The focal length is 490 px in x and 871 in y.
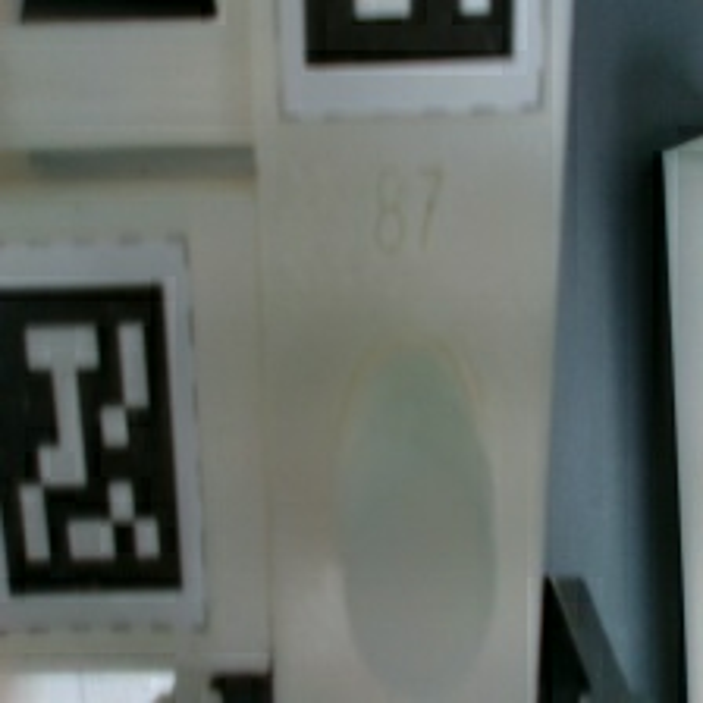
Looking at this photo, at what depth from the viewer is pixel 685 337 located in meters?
0.143

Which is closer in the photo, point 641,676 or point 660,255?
point 660,255

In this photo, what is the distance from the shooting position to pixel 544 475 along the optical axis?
0.158 m

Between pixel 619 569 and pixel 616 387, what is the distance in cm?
3.6

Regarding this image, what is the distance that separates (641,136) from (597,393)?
45 mm

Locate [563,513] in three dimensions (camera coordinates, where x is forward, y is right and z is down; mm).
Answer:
(161, 67, 30)

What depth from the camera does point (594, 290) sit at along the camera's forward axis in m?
0.151

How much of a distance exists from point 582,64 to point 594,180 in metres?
0.019

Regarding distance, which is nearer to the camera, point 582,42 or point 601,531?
point 582,42

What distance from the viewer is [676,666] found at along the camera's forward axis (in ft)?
0.553

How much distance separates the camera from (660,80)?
0.142m

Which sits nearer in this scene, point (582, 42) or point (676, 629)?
point (582, 42)

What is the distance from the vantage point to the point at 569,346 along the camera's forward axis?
0.504ft

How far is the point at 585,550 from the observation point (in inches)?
6.41

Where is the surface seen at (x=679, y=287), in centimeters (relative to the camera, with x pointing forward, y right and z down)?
(14.3, 9.3, -1.0)

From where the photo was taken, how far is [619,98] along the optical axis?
0.143 metres

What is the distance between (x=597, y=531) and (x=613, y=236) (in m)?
0.054

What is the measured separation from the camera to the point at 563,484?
0.159 m

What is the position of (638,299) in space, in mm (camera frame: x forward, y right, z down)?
(151, 86, -8)

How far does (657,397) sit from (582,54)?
6.4 centimetres

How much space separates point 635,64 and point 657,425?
0.206ft
